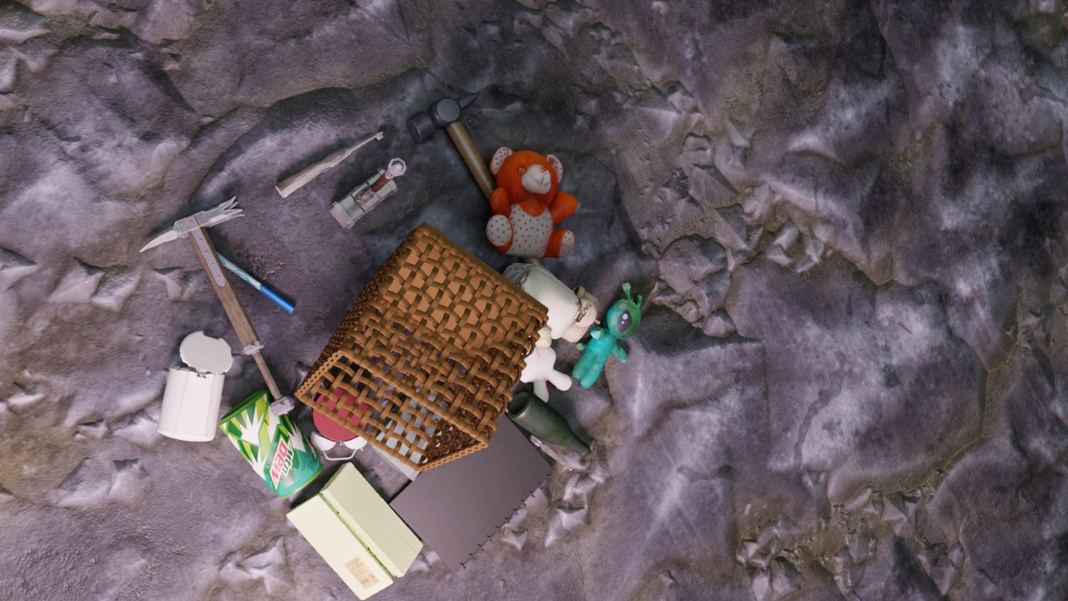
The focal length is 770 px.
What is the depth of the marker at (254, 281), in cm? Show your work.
Edges: (218, 256), (294, 311)
True size across the view ≈ 13.8 cm
Size in pixels = sqrt((294 - 218)^2 + (311 - 256)^2) = 94 px
Distance = focal length * true size / size in pixels = 770 * 13.8 / 94 = 113.0 cm
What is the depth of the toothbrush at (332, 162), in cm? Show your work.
Edges: (278, 193), (381, 131)
True size across the view ≈ 18.4 cm
Size in pixels = sqrt((381 - 278)^2 + (193 - 131)^2) = 120 px
Distance = focal length * true size / size in pixels = 770 * 18.4 / 120 = 118.1 cm
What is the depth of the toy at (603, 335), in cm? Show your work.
Edges: (642, 296), (577, 380)
True size across the view ≈ 18.1 cm
Size in pixels = sqrt((642 - 577)^2 + (380 - 296)^2) = 106 px
Distance = focal length * true size / size in pixels = 770 * 18.1 / 106 = 131.5 cm
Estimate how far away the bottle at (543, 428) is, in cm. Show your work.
Edges: (511, 400), (590, 454)
True size across the view ≈ 15.9 cm
Size in pixels = sqrt((590 - 511)^2 + (454 - 400)^2) = 96 px
Distance = focal length * true size / size in pixels = 770 * 15.9 / 96 = 127.5 cm
